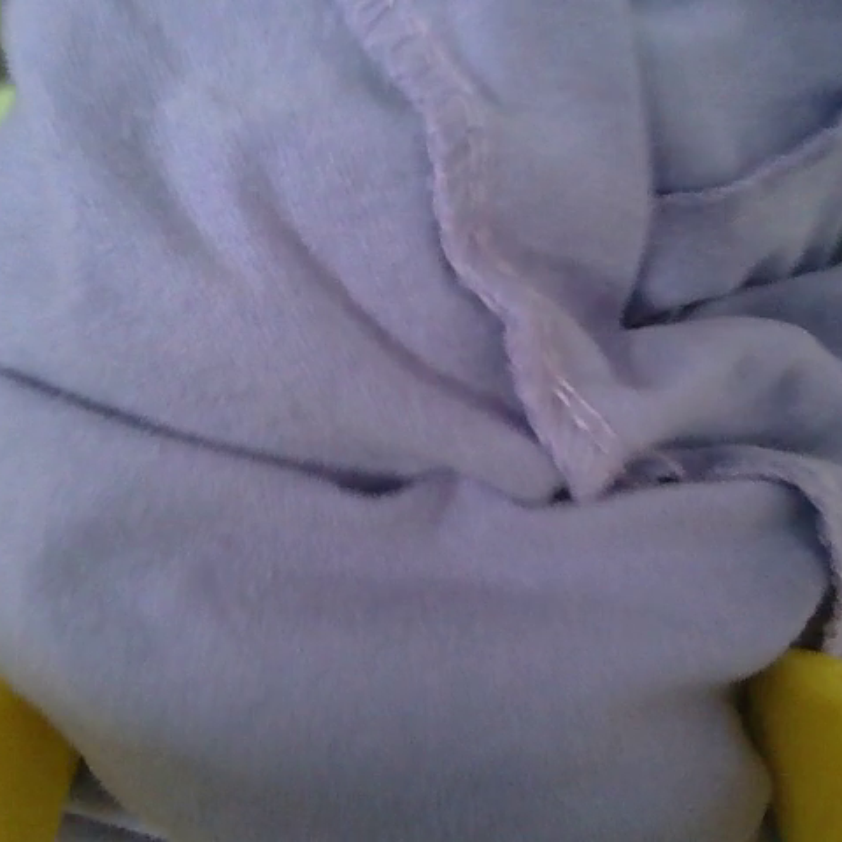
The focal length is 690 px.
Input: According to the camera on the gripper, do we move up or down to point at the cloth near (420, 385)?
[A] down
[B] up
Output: [B]
